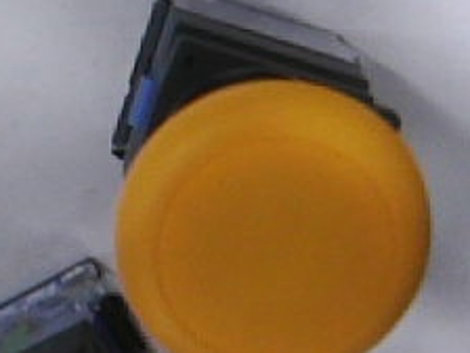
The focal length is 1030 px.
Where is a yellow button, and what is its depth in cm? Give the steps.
Position in the image: (273, 213)
Edge pixels: (117, 217), (426, 248)
Size in pixels = sqrt((426 - 117)**2 + (248 - 217)**2) = 311 px
Actual size ~ 3.7 cm
Distance = focal length * actual size / size in pixels = 1030 * 3.7 / 311 = 12.3 cm
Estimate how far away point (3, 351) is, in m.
0.183
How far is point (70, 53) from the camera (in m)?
0.189
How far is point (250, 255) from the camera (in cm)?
12.2
